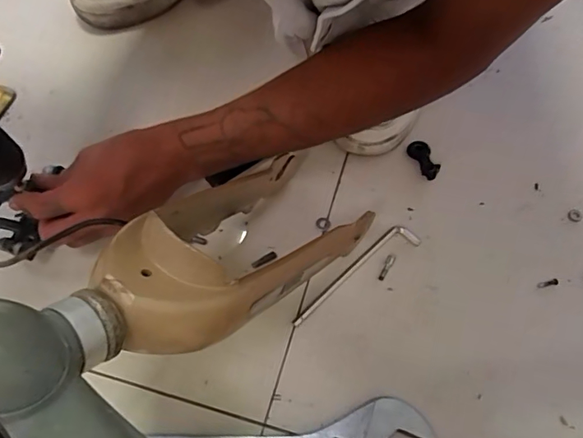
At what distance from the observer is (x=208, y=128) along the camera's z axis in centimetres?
39.6

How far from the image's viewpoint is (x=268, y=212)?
0.456 meters

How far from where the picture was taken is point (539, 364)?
0.386 m

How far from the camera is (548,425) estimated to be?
365mm

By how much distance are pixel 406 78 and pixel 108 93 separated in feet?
1.103

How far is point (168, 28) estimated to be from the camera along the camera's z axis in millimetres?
577

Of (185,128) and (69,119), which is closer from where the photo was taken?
(185,128)

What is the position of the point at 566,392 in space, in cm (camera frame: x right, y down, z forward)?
(21.7, 13.7, 37.1)

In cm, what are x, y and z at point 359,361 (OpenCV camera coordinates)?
(5.5, 11.4, 38.7)

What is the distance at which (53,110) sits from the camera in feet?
1.721

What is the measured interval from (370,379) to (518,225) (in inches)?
8.02

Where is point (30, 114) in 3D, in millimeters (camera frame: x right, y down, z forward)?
(-270, -109, 518)

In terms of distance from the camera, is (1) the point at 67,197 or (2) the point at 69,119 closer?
(1) the point at 67,197

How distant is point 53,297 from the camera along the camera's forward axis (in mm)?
445

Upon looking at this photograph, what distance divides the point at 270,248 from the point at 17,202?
0.208 metres

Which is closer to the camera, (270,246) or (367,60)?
(367,60)

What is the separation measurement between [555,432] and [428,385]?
0.329 feet

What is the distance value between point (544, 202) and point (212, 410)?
35.4 centimetres

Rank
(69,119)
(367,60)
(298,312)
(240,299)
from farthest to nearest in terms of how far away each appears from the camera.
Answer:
(69,119)
(298,312)
(367,60)
(240,299)

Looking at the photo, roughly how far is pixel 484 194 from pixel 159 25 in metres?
0.415

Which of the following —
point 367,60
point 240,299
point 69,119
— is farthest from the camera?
point 69,119

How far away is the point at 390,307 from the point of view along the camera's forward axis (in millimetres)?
411

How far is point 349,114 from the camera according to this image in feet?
1.243
